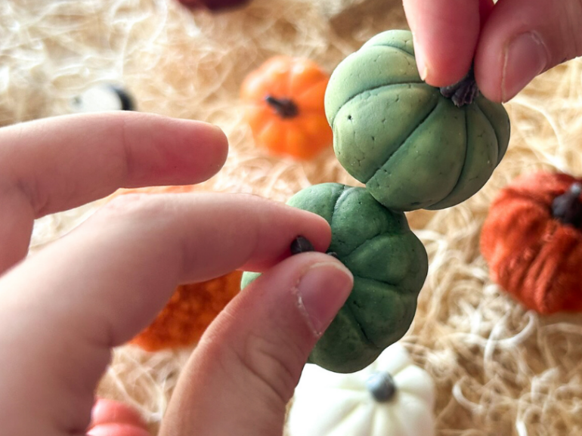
object width the dark green faux pumpkin near (372, 271):
37 millimeters
the dark green faux pumpkin near (372, 271) vs the orange faux pumpkin near (185, 298) closest:
the dark green faux pumpkin
the white faux pumpkin near (365, 418) depth (from camera):
247 millimeters
